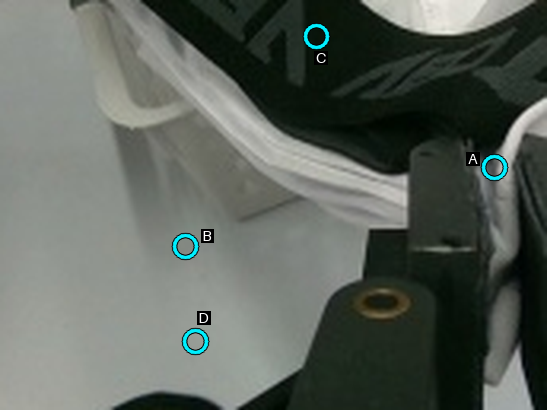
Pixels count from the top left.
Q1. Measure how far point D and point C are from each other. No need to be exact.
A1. 149 mm

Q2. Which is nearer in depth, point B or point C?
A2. point C

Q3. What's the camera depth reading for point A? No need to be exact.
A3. 107 mm

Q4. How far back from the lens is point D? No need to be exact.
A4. 269 mm

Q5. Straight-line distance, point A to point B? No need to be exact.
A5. 199 mm

